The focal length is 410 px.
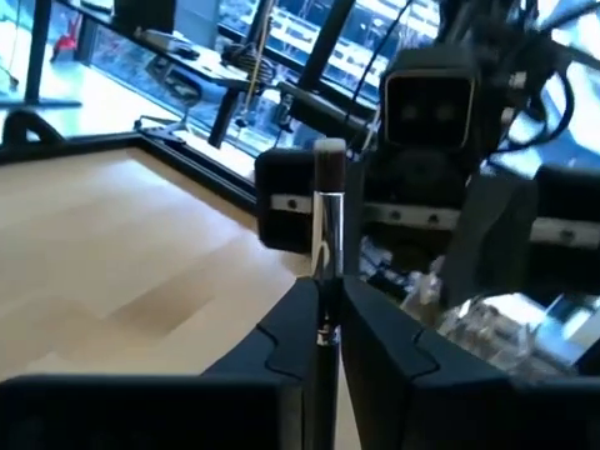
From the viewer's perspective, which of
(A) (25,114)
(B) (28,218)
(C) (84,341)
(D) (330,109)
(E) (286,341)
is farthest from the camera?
(D) (330,109)

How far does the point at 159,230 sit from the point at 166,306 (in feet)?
0.427

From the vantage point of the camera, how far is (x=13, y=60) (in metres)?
2.988

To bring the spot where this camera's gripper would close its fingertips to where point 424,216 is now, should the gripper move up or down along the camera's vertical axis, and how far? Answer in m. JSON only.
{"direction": "up", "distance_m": 0.024}

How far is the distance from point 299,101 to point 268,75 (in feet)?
4.861

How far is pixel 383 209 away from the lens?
0.736 feet

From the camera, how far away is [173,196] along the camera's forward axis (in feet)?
1.854

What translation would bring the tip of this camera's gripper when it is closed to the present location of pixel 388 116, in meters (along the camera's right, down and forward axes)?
(0.041, -0.080, 0.115)

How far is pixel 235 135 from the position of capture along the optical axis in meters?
2.395

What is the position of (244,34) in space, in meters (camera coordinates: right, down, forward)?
(-0.419, -1.432, 3.036)

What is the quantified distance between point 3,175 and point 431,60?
18.06 inches

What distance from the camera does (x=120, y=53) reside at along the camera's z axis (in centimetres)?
343.8

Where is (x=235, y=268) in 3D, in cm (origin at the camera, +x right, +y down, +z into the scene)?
(-7.6, 5.1, 47.9)

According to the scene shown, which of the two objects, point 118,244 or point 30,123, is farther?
point 30,123

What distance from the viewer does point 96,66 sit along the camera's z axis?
359.5cm

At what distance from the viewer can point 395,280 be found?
0.581 meters

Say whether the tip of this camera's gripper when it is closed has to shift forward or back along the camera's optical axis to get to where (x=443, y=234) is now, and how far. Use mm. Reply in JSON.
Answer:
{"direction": "forward", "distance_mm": 111}

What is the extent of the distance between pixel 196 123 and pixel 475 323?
8.391 feet

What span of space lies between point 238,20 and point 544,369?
10.365ft

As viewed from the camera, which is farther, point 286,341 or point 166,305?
point 166,305

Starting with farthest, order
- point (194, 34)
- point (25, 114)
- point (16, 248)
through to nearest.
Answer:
point (194, 34) > point (25, 114) > point (16, 248)

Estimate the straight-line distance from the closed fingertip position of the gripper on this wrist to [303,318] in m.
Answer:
0.031

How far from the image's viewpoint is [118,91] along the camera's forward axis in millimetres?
3605

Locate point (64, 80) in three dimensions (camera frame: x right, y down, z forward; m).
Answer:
(-1.956, -1.198, 3.301)

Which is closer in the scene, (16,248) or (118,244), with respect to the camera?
(16,248)

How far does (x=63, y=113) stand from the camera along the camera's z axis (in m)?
2.799
